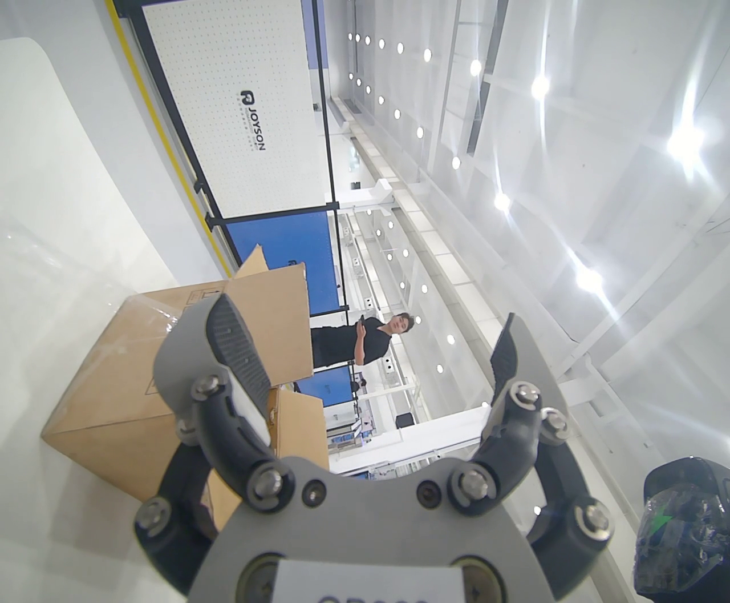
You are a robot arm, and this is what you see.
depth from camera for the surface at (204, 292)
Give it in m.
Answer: 0.40 m
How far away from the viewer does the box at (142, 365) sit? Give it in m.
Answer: 0.30 m
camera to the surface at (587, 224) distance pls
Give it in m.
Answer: 2.80 m
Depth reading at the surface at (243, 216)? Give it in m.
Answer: 2.47 m
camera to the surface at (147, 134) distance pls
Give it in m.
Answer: 1.61 m
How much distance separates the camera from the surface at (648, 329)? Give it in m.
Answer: 2.37 m
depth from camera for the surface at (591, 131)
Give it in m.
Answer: 2.55 m
